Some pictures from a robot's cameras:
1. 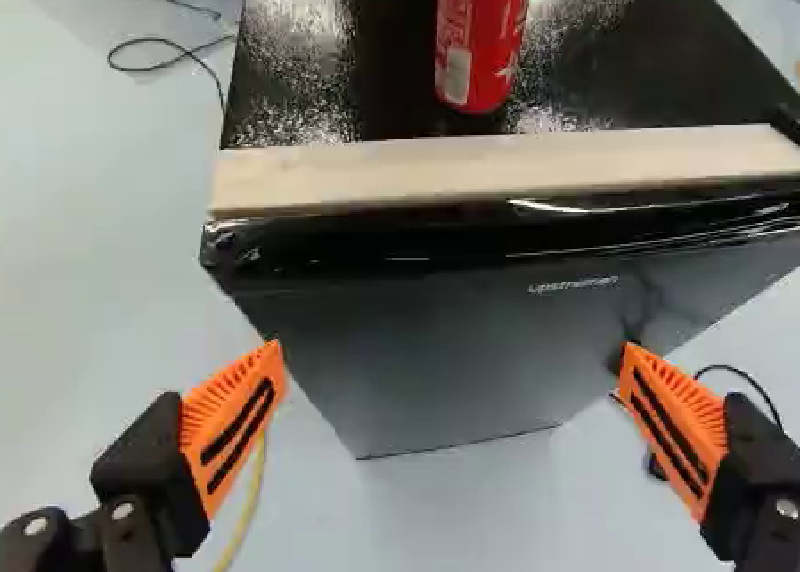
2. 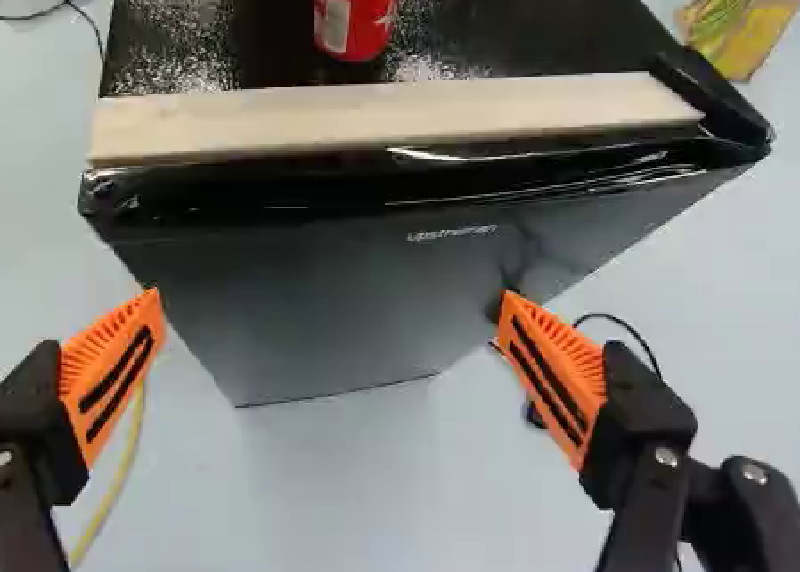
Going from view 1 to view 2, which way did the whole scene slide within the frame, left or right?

left

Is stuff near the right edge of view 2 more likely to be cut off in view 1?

yes

